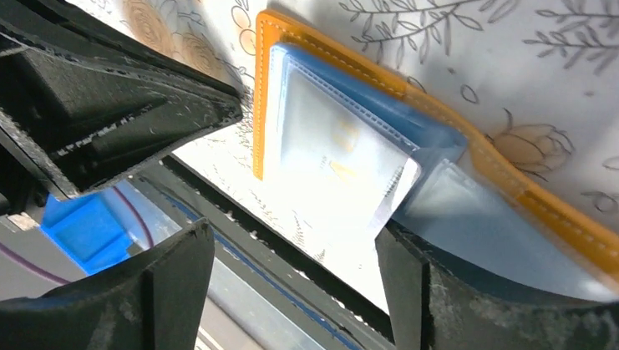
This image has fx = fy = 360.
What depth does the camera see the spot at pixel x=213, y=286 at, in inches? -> Depth: 21 in.
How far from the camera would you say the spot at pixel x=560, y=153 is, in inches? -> Looks like 4 in.
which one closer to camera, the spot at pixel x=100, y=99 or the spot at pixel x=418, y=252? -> The spot at pixel x=418, y=252 is closer.
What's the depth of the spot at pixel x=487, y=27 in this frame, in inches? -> The camera is 3 in from the spot at pixel x=487, y=27.
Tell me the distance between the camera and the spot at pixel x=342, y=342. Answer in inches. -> 12 in from the camera.
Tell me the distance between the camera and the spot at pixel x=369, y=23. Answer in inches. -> The camera is 4 in from the spot at pixel x=369, y=23.
